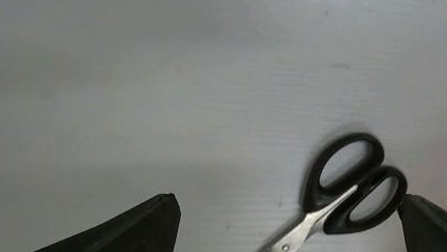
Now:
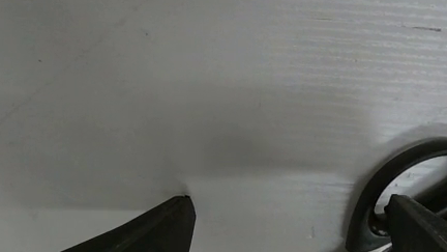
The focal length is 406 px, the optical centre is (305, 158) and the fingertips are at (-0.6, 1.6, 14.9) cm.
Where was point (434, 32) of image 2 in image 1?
[345, 68]
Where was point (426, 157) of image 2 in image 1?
[348, 143]
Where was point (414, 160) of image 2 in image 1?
[340, 145]
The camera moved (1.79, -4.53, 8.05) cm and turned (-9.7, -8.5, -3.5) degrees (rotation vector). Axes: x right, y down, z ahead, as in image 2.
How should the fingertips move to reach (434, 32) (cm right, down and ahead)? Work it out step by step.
Same point in image 1: (345, 68)
Lens distortion: small
Without the rotation = (345, 68) rotated by (9.7, 8.5, 3.5) degrees = (419, -7)
Parallax in y = -7 − 32 = -39 px
Pixels from centre = -7 − 158 = -165 px
Depth = (focal length × move down − pixels from centre × move ahead) ÷ parallax = (406 × (-4.53) − (-165) × 8.05) ÷ (-39) = (-1839.18 − (-1328.25)) ÷ (-39) = -510.93 ÷ (-39) = 13.1 cm
Right of the camera = (x − centre x) × depth ÷ focal length = (434 − 305) × 13.1 ÷ 406 = 4.2 cm
Down from the camera = (y − centre y) × depth ÷ focal length = (32 − 158) × 13.1 ÷ 406 = -4.1 cm
From the fingertips = (right, down, depth) − fingertips = (4.2, -4.1, 13.1) − (-0.6, 1.6, 14.9) = (4.8, -5.7, -1.8) cm
Is that point where the fingertips would close? no
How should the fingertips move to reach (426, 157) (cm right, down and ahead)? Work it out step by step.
Same point in image 1: (348, 143)
Lens distortion: small
Without the rotation = (348, 143) rotated by (9.7, 8.5, 3.5) degrees = (415, 76)
Parallax in y = 76 − 157 = -81 px
Pixels from centre = 76 − 158 = -82 px
Depth = (focal length × move down − pixels from centre × move ahead) ÷ parallax = (406 × (-4.53) − (-82) × 8.05) ÷ (-81) = (-1839.18 − (-660.1)) ÷ (-81) = -1179.08 ÷ (-81) = 14.6 cm
Right of the camera = (x − centre x) × depth ÷ focal length = (426 − 305) × 14.6 ÷ 406 = 4.4 cm
Down from the camera = (y − centre y) × depth ÷ focal length = (157 − 158) × 14.6 ÷ 406 = 0.0 cm
From the fingertips = (right, down, depth) − fingertips = (4.4, 0.0, 14.6) − (-0.6, 1.6, 14.9) = (5.0, -1.6, -0.3) cm
Is that point where the fingertips would close? maybe
